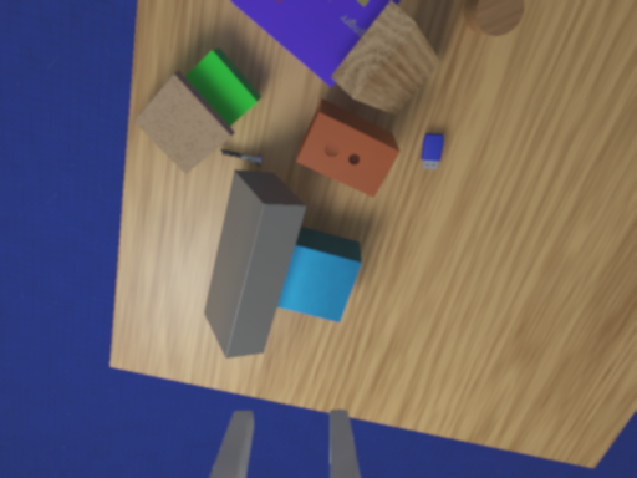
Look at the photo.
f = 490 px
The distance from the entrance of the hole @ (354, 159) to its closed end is 8 mm.
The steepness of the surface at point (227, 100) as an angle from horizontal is 0°.
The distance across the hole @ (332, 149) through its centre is 12 mm.
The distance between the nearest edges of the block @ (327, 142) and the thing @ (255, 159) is 40 mm.
